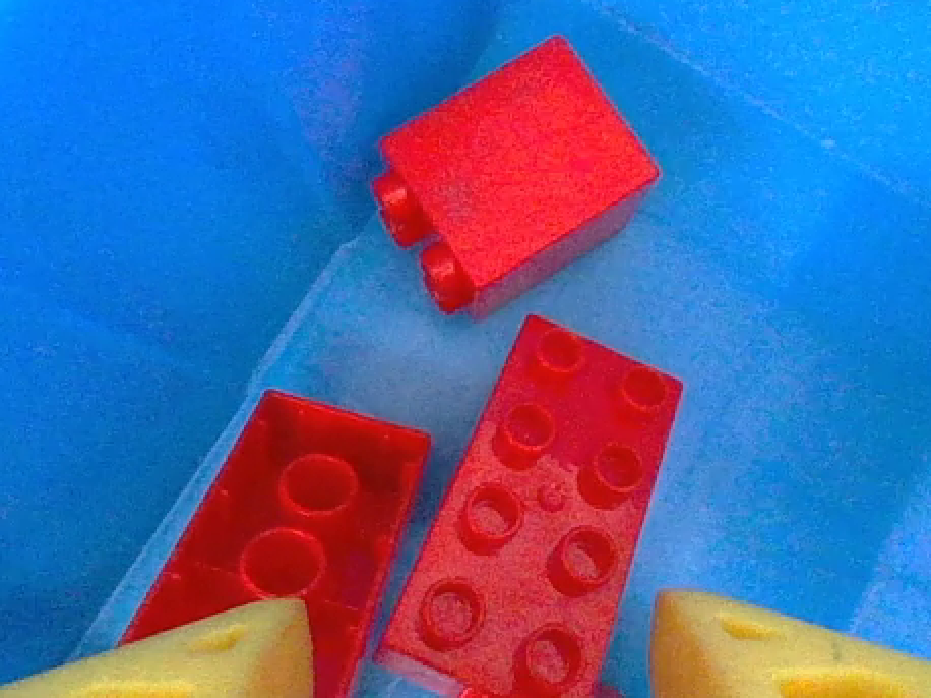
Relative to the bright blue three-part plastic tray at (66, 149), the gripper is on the right.
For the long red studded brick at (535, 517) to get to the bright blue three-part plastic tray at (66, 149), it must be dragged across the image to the left.
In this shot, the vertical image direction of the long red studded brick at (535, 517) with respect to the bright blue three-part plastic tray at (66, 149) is down.
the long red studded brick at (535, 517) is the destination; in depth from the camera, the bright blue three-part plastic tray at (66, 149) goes farther
